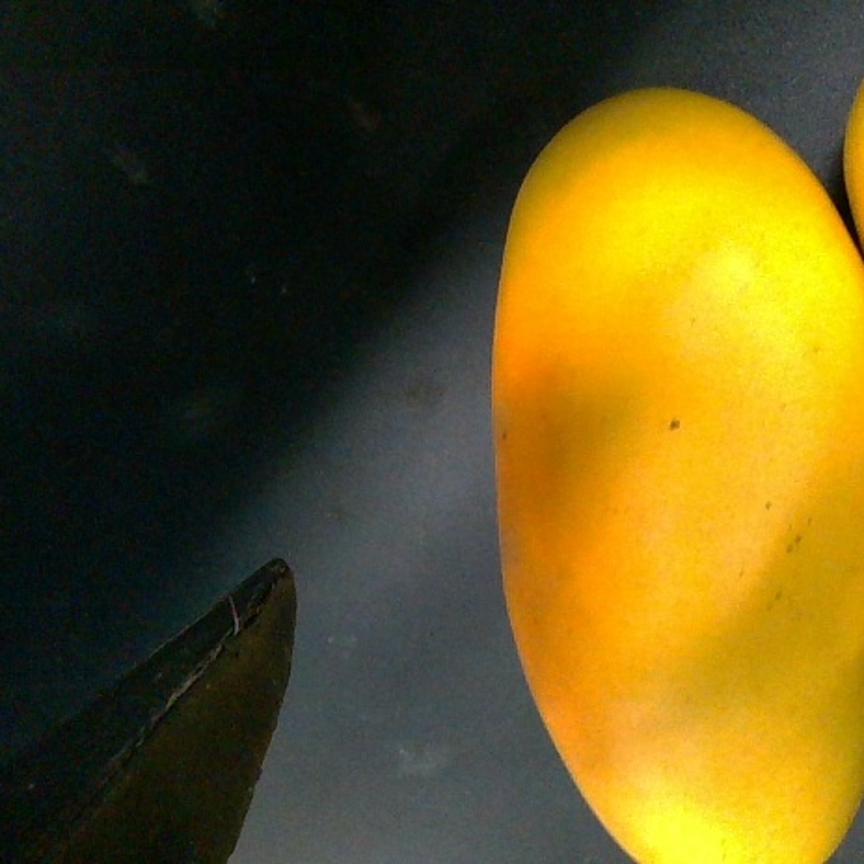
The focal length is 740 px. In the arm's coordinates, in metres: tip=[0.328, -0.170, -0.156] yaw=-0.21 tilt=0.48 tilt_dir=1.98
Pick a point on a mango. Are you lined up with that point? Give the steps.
Mango: pixel (699, 473)
Going straight down, the gripper lands at: (596, 592)
Gap right in the picture ≈ 0.013 m
Gap up in the picture ≈ 0.019 m
Picture right, in the arm's axes = (cos(yaw), sin(yaw)) = (cos(-0.21), sin(-0.21)) = (0.978, -0.208)
Picture up, in the arm's axes = (-sin(yaw), cos(yaw)) = (0.208, 0.978)
Move = gap right × picture right + gap up × picture up = 0.013 × (0.978, -0.208) + 0.019 × (0.208, 0.978) = (0.017, 0.016) m
New position = tip + move = (0.328, -0.170) + (0.017, 0.016) = (0.345, -0.154) m
Length of the move = √(0.017² + 0.016²) = 0.023 m
Lined up (within 0.02 m)? 0.023 ≥ 0.02, so no
